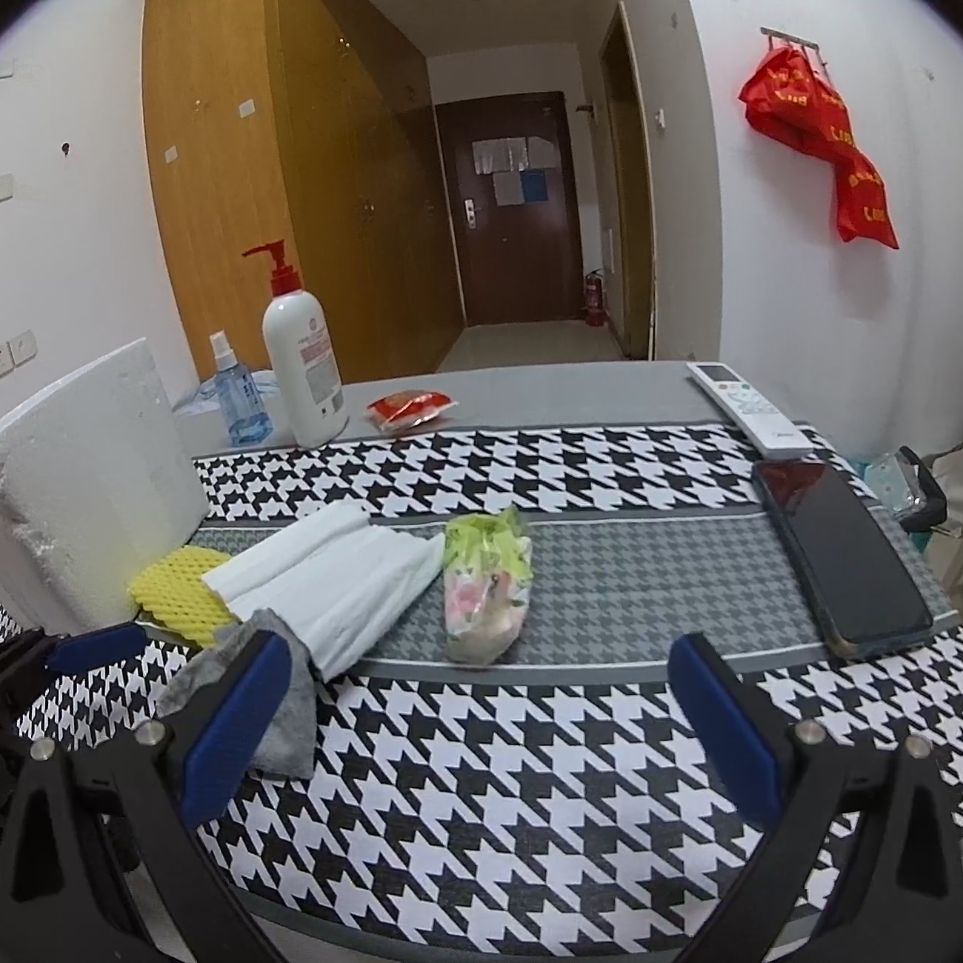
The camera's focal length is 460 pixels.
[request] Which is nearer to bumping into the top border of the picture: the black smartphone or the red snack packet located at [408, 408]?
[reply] The red snack packet.
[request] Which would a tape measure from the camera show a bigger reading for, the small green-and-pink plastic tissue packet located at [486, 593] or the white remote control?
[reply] The white remote control.
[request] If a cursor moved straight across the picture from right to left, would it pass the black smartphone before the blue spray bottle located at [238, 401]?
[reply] Yes.
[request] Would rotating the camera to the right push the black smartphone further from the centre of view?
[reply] No.
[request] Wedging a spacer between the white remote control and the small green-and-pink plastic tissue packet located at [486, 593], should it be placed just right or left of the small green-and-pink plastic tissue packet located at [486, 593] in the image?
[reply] Right.
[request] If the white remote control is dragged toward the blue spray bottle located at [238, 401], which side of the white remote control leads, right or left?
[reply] Left.
